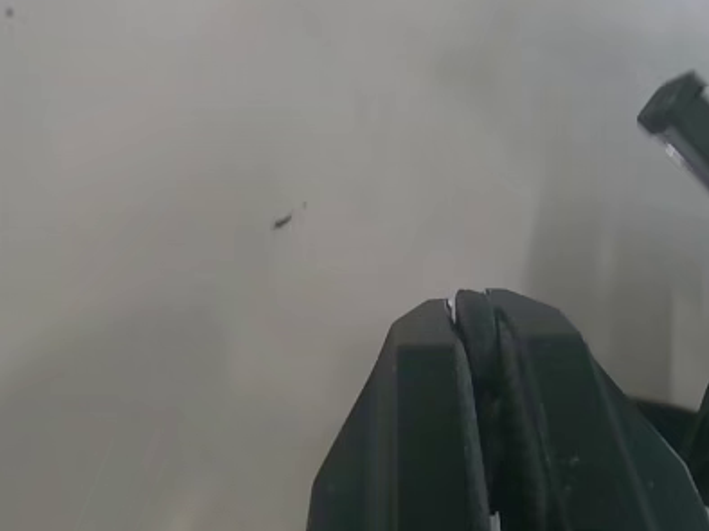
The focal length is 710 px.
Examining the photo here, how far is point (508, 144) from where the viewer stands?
226 millimetres

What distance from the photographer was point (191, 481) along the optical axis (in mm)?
131

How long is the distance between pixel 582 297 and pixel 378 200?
0.07m

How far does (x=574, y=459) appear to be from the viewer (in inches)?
2.40

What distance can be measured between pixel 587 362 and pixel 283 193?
0.399ft

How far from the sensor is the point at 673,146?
154 millimetres

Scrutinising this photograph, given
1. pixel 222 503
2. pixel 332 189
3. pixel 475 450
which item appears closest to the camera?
pixel 475 450

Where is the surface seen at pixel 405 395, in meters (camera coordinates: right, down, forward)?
(0.005, 0.013, 0.070)

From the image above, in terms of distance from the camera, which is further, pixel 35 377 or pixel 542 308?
pixel 35 377

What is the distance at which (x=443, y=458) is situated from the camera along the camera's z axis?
0.206 feet

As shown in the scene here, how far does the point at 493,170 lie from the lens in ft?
0.71

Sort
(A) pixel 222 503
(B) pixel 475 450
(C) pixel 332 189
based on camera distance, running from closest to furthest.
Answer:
1. (B) pixel 475 450
2. (A) pixel 222 503
3. (C) pixel 332 189

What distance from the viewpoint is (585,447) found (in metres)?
0.06

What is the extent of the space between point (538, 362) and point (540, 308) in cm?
1.3

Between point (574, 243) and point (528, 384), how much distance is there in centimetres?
15.3

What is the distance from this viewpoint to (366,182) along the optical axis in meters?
0.19

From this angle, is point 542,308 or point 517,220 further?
point 517,220

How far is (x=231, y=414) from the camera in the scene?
143 millimetres

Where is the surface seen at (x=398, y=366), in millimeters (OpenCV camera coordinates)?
(5, 10, 74)

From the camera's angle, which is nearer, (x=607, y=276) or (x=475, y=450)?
(x=475, y=450)

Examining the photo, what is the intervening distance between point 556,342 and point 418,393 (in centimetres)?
1.6

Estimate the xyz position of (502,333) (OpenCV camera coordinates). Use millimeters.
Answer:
(17, 8, 79)

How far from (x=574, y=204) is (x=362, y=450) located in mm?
174
